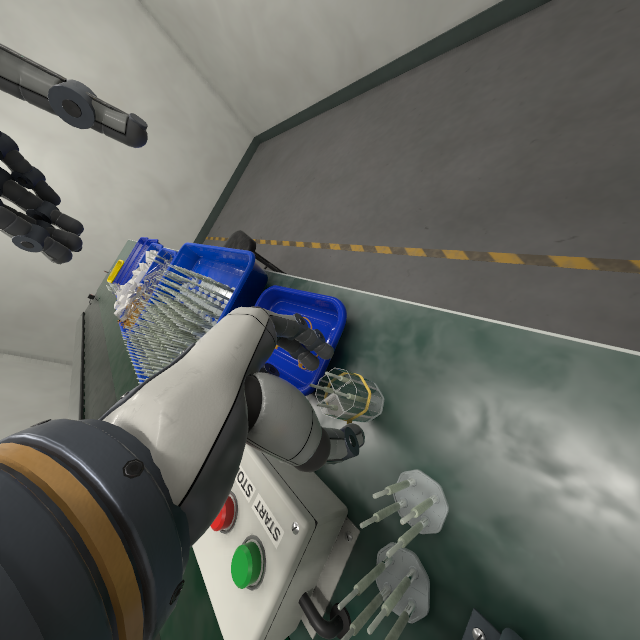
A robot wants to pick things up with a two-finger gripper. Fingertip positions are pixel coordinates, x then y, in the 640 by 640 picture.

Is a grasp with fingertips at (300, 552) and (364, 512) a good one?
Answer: No

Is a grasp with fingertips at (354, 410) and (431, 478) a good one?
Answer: No

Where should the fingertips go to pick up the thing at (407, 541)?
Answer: [[378, 469], [428, 562]]

